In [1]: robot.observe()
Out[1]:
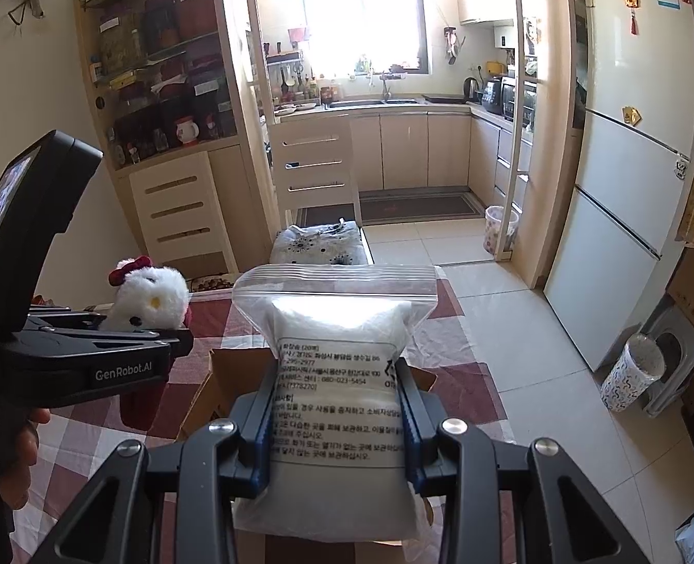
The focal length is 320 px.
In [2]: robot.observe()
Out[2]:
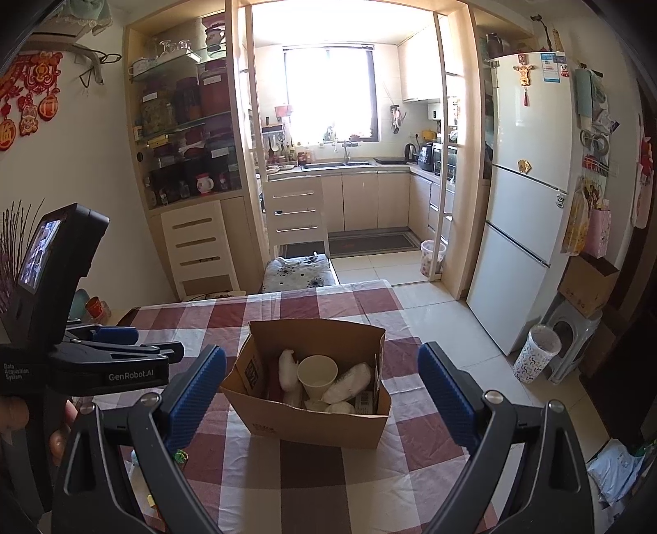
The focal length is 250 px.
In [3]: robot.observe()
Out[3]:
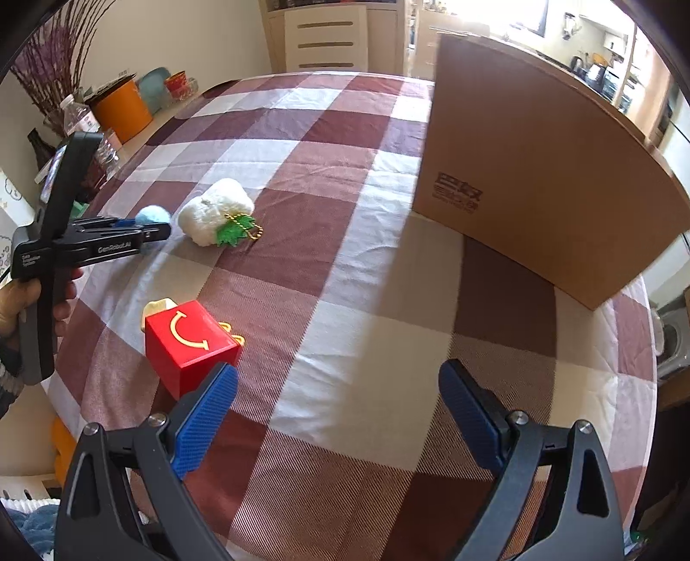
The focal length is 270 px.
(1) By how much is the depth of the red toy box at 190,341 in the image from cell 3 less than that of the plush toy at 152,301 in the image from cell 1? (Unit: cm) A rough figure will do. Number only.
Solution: 3
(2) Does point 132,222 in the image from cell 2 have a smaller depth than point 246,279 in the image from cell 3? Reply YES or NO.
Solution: NO
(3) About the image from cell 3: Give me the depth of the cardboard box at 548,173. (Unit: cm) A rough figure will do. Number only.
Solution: 12
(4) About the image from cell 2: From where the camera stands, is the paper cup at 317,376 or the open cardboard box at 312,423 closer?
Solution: open cardboard box
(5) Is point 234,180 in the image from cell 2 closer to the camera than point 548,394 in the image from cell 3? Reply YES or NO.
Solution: NO
